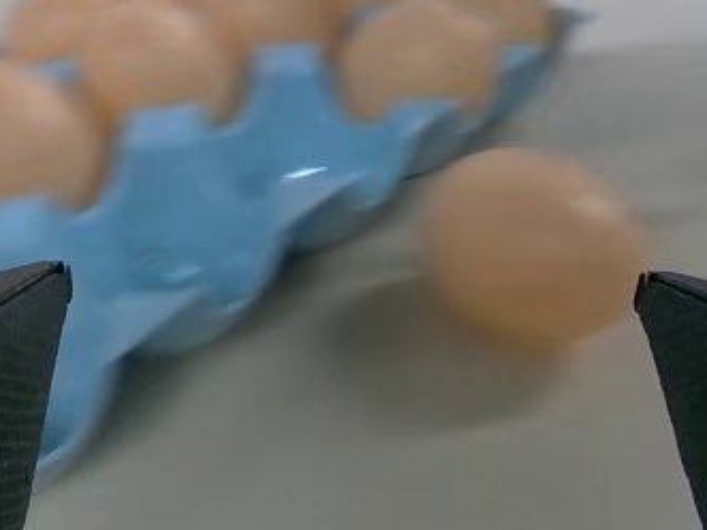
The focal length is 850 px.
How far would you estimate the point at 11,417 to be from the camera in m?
0.081

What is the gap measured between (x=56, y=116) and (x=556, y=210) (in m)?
0.120

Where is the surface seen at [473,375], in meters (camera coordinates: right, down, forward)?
(0.026, 0.025, 0.192)

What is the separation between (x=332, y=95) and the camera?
25.1 cm

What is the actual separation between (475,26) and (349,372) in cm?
12.1

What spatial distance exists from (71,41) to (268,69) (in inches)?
2.22

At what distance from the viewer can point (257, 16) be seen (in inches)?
9.98

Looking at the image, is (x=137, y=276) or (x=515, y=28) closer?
(x=137, y=276)

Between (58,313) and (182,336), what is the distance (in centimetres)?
9.0

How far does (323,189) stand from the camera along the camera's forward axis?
200 mm

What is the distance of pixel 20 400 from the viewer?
8.4 cm

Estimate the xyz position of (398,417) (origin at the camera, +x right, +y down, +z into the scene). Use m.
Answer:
(0.009, 0.033, 0.182)

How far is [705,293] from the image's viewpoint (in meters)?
0.093

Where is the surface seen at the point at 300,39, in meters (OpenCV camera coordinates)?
(-0.017, -0.070, 0.260)

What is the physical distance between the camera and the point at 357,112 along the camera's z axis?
24.7cm

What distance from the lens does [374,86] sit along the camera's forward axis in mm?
248

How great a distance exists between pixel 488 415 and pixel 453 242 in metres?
0.040

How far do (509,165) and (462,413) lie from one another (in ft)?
0.189

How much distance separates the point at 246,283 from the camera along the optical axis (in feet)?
0.620
